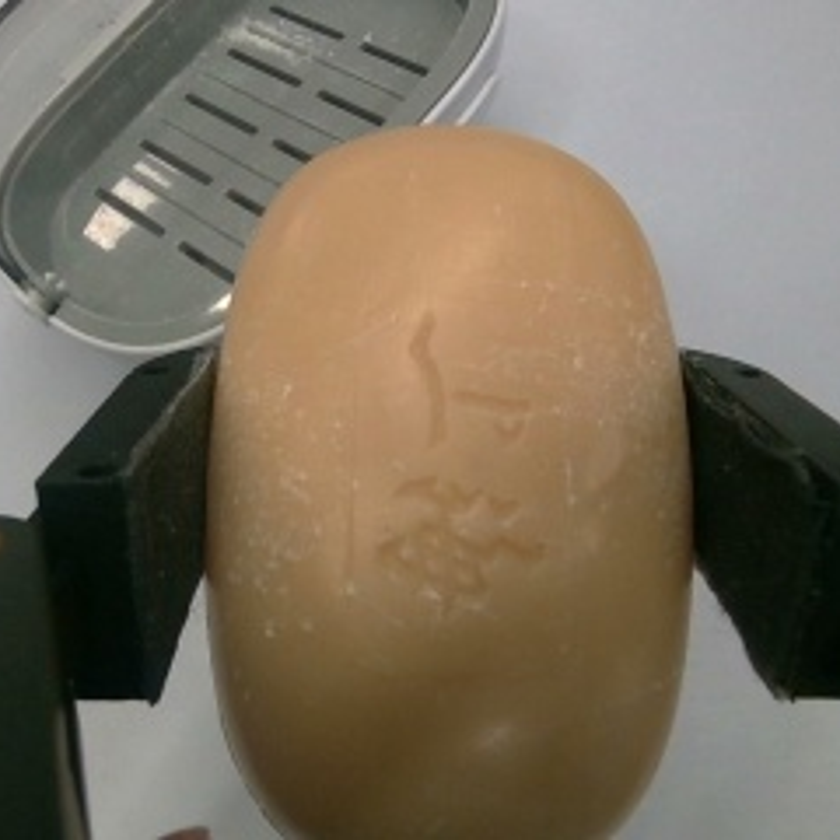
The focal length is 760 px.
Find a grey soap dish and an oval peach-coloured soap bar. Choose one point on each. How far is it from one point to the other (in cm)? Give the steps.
Grey soap dish: at (134, 113), depth ≈ 18.8 cm
Oval peach-coloured soap bar: at (449, 568), depth ≈ 7.7 cm
Offset in the image plane ≈ 11.5 cm
Depth offset = 18.8 - 7.7 = 11.1 cm
Straight-line distance = sqrt(offset in the image plane^2 + depth offset^2) = sqrt(11.5^2 + 11.1^2) = 16.0 cm
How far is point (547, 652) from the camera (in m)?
0.078
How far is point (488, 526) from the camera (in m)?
0.078
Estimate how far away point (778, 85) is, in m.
0.220
